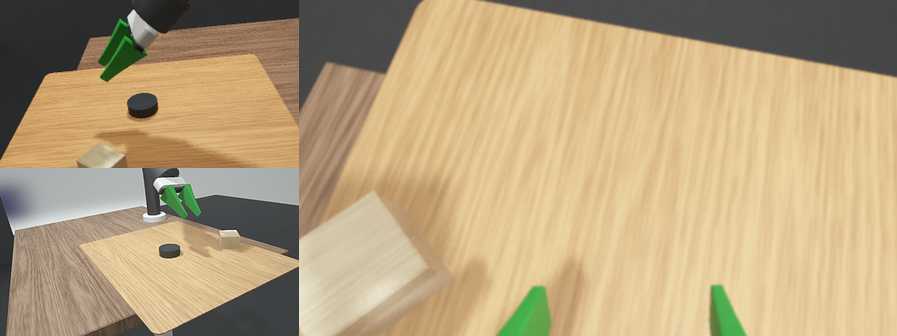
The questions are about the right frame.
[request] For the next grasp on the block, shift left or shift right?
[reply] left
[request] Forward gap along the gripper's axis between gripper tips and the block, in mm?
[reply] 51
